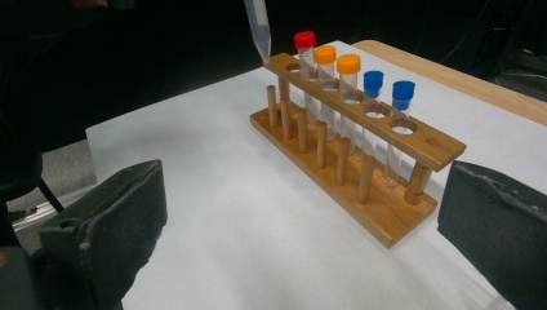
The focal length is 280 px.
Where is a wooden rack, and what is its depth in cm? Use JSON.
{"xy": [390, 209], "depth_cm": 25.9}
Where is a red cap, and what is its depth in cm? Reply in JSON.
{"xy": [305, 38], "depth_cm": 28.5}
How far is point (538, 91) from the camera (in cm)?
142.7
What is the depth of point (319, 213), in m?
0.28
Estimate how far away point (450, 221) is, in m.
0.08
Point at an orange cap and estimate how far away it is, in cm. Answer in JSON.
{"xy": [348, 63], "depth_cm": 24.5}
